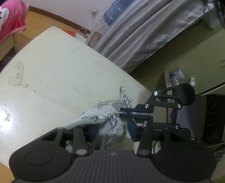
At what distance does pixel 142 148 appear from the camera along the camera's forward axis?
61mm

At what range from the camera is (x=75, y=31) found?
3.536 feet

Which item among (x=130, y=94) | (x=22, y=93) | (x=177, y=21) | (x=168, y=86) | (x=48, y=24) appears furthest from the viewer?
(x=48, y=24)

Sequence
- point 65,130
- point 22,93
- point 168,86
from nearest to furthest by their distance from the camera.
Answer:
1. point 65,130
2. point 22,93
3. point 168,86

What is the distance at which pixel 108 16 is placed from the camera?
2.489 feet

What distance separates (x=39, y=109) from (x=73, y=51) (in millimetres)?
182

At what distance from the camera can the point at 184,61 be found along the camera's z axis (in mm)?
749

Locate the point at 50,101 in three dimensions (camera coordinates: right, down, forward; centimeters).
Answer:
(-12.9, 1.9, 19.1)

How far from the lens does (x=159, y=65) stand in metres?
0.877

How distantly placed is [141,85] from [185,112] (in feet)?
0.810

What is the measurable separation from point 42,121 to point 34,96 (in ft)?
0.174

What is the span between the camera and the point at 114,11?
2.306ft

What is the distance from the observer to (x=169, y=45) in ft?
2.654

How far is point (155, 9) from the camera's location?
0.500 meters

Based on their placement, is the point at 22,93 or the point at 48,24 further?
the point at 48,24

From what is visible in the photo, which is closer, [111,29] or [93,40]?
[111,29]

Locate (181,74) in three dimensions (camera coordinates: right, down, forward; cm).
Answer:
(63.5, -16.3, 80.8)

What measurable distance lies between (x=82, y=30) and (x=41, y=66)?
115.9cm

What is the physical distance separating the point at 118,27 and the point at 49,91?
774 millimetres

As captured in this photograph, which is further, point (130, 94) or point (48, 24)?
point (48, 24)

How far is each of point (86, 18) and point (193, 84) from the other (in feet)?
4.479

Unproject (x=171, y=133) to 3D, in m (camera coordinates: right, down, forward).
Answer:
(0.052, 0.036, 0.077)

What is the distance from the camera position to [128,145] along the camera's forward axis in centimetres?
25.8
